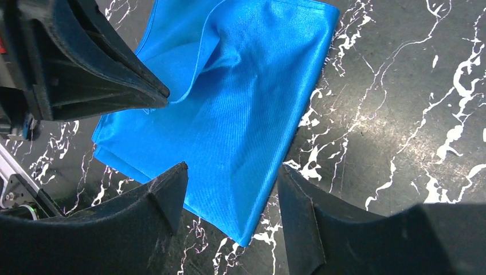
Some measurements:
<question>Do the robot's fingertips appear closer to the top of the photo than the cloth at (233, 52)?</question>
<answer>No.</answer>
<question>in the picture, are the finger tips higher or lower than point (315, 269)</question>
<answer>Higher.</answer>
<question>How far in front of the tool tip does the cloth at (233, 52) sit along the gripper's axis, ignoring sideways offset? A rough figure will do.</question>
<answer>16 cm.</answer>
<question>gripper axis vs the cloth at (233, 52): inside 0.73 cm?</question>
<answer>No.</answer>
